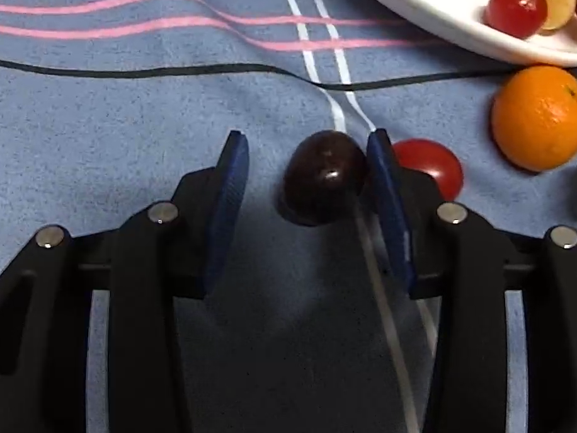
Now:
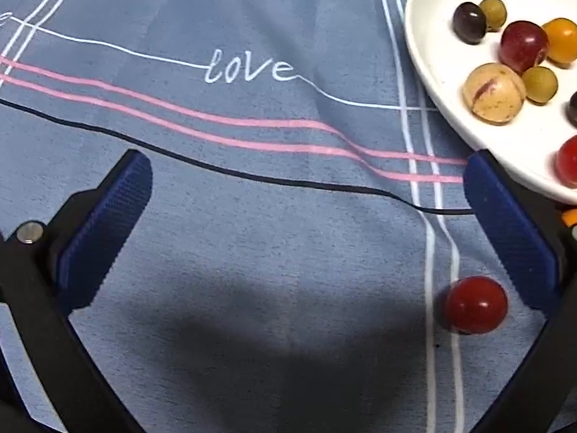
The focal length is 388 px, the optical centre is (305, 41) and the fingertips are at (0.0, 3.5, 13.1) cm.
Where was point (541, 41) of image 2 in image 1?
out of view
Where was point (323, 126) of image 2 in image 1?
out of view
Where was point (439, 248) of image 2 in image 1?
[355, 133]
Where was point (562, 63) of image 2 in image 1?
out of view
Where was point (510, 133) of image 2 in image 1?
out of view
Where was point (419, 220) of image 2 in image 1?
[321, 99]
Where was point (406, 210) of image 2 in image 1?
[301, 89]
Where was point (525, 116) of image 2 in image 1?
out of view
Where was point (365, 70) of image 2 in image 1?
out of view
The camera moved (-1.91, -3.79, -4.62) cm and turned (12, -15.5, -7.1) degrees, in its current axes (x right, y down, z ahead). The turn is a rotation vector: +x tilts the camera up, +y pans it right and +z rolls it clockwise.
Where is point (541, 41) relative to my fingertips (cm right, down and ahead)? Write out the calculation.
In image 1: out of view, so can't triangulate
Estimated depth ≈ 24.2 cm
Right of the camera ≈ 16.9 cm
Down from the camera ≈ 0.1 cm
From the fingertips = (right, down, depth) - fingertips = (16.9, 0.1, 24.2) - (0.0, 3.5, 13.1) = (16.9, -3.4, 11.1) cm
Would the fingertips close on that exact spot? no
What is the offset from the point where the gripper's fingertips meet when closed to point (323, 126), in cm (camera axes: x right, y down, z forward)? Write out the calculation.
In image 1: out of view, so can't triangulate
Estimated depth ≈ 20.9 cm
Right of the camera = (x - centre x) · depth / focal length = (323 - 305) · 20.9 / 388 = 1.0 cm
Down from the camera = (y - centre y) · depth / focal length = (126 - 41) · 20.9 / 388 = 4.6 cm
From the fingertips = (right, down, depth) - fingertips = (1.0, 4.6, 20.9) - (0.0, 3.5, 13.1) = (1.0, 1.1, 7.8) cm
Would the fingertips close on that exact spot? no
